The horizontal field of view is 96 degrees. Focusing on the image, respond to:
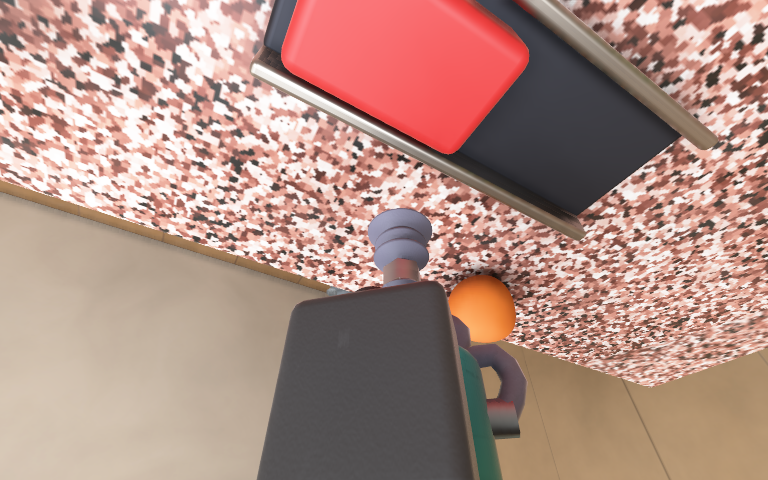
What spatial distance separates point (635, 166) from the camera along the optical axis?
191 millimetres

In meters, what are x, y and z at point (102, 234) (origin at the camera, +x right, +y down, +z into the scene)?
(-1.112, -0.022, 1.383)

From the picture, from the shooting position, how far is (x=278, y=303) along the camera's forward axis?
5.209 feet

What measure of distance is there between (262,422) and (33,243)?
1.035 metres

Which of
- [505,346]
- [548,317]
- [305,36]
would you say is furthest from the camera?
[505,346]

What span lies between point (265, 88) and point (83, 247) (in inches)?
62.16

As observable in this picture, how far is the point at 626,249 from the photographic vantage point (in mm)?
252

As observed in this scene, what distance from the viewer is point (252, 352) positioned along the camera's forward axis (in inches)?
55.00

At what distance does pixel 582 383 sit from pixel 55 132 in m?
1.290

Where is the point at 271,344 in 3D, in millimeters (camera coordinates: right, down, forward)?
(-468, 435, 1456)

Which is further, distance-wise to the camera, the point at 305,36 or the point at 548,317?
the point at 548,317

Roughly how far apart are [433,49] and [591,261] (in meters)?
0.214

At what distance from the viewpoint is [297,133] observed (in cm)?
18.5

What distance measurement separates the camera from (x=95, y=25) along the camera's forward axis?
149mm

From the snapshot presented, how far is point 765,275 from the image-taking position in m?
0.274

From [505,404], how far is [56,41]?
224 mm

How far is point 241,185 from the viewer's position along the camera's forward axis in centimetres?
21.0

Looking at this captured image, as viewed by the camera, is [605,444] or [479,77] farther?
[605,444]

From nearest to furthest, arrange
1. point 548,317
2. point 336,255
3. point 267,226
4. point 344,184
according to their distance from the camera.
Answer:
point 344,184 → point 267,226 → point 336,255 → point 548,317

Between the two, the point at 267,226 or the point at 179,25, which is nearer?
the point at 179,25

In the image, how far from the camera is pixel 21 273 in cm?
117.3

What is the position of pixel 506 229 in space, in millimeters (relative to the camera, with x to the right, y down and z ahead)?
(83, -7, 237)

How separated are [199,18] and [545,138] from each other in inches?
6.62
